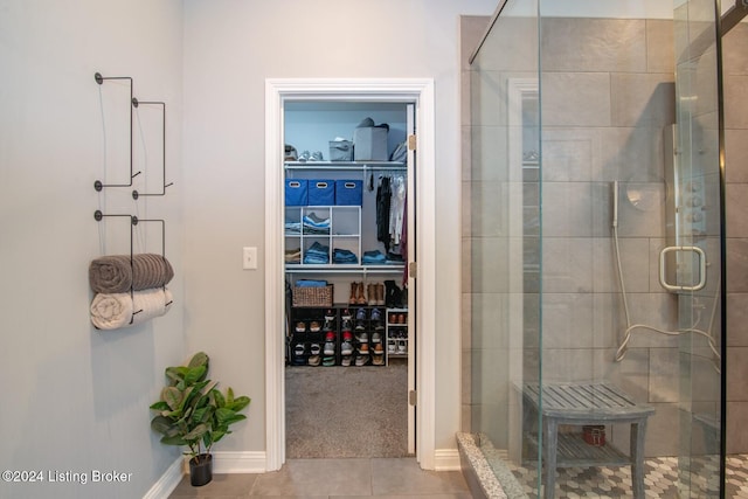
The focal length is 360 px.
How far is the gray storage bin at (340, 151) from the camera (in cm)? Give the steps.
Endpoints: (328, 150), (353, 150)
True span ≈ 23.9 cm
Span in the image = 353 - 328 = 25 px
Distance = focal length · true span / span in the image = 360 · 23.9 / 25 = 344.2 cm
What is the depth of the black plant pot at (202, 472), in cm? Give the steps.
Endpoints: (200, 454), (200, 486)
True span ≈ 15.7 cm
Span in the image = 486 - 454 = 32 px
Distance = focal length · true span / span in the image = 360 · 15.7 / 32 = 176.6 cm
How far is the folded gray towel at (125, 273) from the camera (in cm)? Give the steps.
Endpoints: (88, 276), (174, 270)
True span ≈ 29.2 cm
Span in the image = √((174 - 88)² + (276 - 270)²) = 86 px
Distance = focal length · true span / span in the image = 360 · 29.2 / 86 = 122.2 cm
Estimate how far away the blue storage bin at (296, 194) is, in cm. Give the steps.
Endpoints: (296, 179), (296, 206)
True span ≈ 26.5 cm
Span in the image = 206 - 179 = 27 px
Distance = focal length · true span / span in the image = 360 · 26.5 / 27 = 353.3 cm
